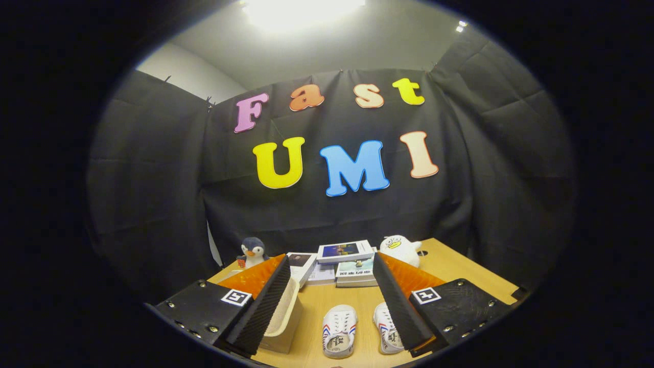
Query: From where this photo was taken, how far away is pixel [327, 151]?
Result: roughly 94.6 centimeters
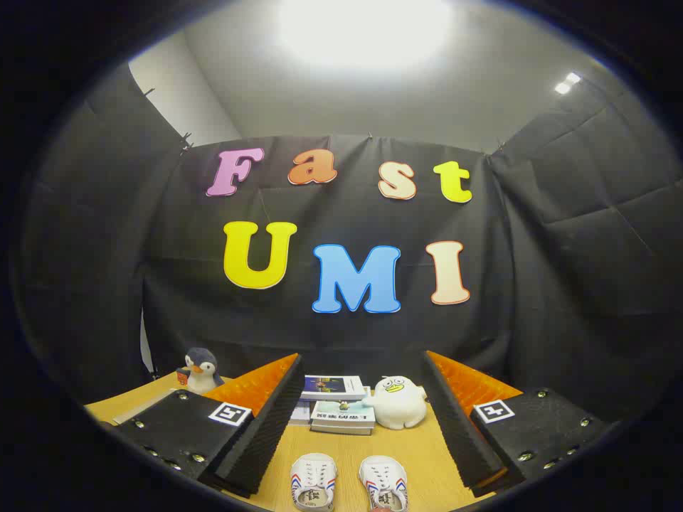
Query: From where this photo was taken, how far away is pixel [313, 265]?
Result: roughly 97.4 centimeters
